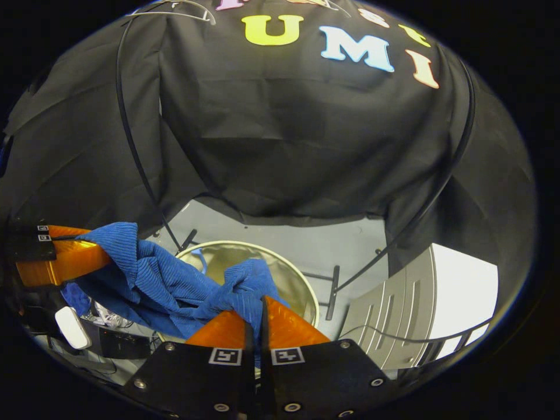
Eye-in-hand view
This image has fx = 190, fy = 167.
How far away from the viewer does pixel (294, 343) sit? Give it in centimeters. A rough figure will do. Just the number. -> 7
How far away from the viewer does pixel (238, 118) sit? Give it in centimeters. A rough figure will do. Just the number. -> 77
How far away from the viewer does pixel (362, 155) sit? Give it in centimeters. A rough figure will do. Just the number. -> 82
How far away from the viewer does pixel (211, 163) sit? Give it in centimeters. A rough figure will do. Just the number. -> 91
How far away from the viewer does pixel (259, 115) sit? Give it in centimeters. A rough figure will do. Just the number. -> 74
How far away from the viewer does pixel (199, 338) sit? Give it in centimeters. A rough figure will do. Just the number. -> 7
